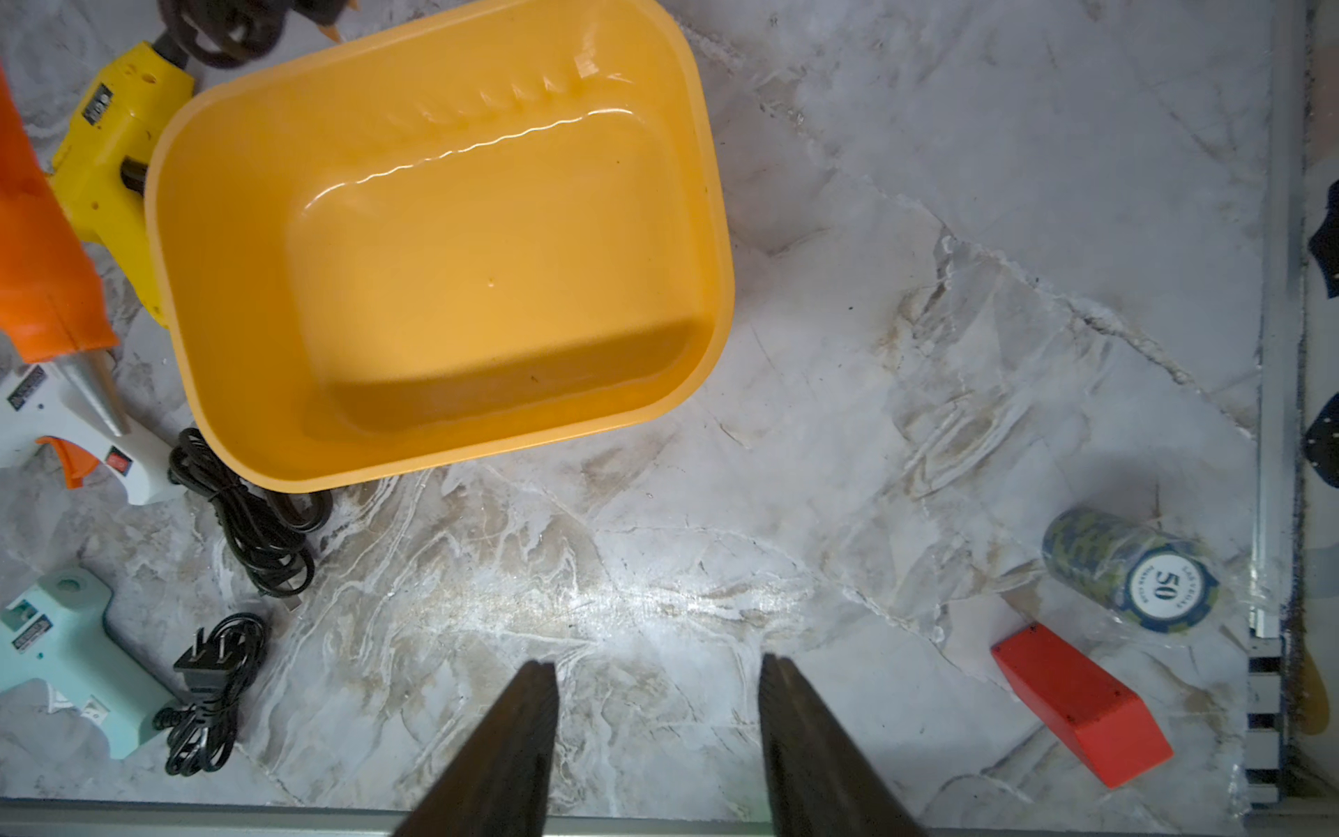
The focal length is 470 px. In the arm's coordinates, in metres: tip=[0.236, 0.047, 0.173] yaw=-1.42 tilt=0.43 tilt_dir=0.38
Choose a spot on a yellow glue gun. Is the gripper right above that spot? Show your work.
Yellow glue gun: at (141, 88)
Spot straight below the gripper: (694, 503)
Error right in the picture ≈ -0.285 m
Error up in the picture ≈ 0.199 m
Picture right, in the arm's axes = (cos(yaw), sin(yaw)) = (cos(-1.42), sin(-1.42)) = (0.150, -0.989)
Picture up, in the arm's axes = (-sin(yaw), cos(yaw)) = (0.989, 0.150)
Move = error right · picture right + error up · picture up = -0.285 · (0.150, -0.989) + 0.199 · (0.989, 0.150) = (0.154, 0.312) m
Goal = tip + move = (0.236, 0.047) + (0.154, 0.312) = (0.390, 0.359) m
Distance to move = √(0.154² + 0.312²) = 0.348 m
Lined up (within 0.02 m)? 0.348 ≥ 0.02, so no
